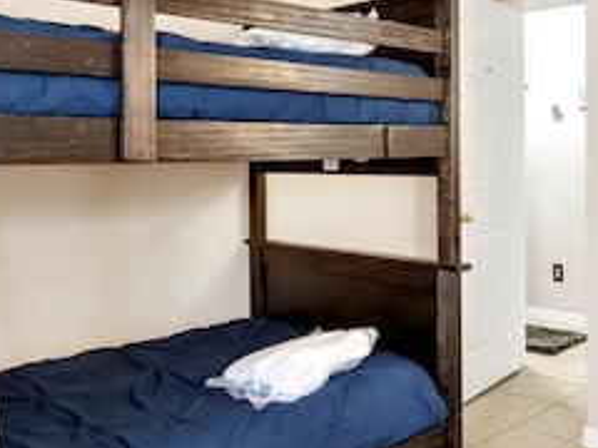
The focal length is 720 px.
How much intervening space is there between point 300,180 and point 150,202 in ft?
2.63

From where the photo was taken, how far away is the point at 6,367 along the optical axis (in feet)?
9.17

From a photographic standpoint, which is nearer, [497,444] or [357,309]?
[357,309]

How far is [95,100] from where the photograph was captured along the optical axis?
1764 millimetres

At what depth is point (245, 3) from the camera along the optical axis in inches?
78.0

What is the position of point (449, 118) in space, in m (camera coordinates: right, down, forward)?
(0.52, -0.36, 2.42)

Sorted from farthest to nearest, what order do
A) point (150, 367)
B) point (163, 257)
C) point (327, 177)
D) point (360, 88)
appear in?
point (327, 177) → point (163, 257) → point (150, 367) → point (360, 88)

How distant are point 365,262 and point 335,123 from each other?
65 cm

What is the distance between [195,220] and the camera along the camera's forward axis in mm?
3207

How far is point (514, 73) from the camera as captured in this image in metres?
4.07

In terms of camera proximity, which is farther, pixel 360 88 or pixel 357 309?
pixel 357 309

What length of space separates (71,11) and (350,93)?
4.01 feet

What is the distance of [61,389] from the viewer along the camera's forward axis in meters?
2.38

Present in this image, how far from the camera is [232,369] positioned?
2.22 meters

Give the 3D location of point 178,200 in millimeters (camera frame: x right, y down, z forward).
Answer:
(-467, -104, 3157)

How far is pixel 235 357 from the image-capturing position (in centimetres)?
260

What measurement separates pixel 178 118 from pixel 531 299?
161 inches

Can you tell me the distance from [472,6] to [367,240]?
1381 mm

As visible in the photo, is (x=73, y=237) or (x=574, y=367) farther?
(x=574, y=367)

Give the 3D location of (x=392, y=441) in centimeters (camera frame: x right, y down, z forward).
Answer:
(30, 68, 227)

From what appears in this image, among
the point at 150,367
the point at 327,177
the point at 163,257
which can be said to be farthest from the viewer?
the point at 327,177

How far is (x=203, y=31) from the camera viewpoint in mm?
3175

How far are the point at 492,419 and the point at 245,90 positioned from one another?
2.35 meters
